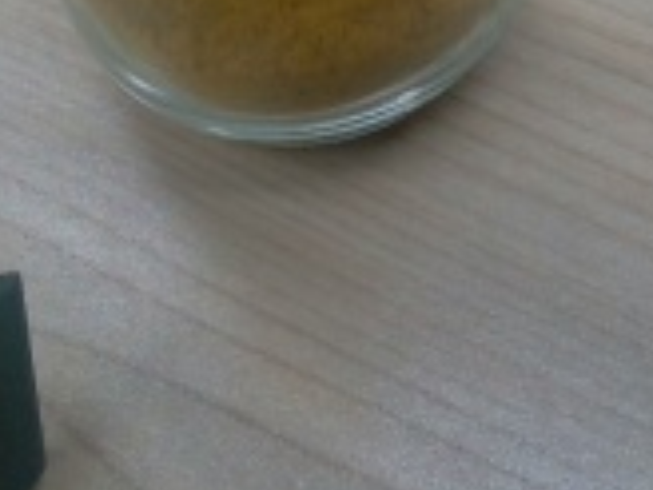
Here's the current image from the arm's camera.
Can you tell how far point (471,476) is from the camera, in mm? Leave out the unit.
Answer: 69
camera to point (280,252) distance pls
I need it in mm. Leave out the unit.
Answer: 79
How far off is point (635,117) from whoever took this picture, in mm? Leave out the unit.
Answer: 84
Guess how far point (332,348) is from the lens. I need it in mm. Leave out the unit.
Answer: 74
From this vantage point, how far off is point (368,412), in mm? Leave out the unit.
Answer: 72
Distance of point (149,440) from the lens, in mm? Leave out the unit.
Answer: 71
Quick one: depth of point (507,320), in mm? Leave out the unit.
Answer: 75
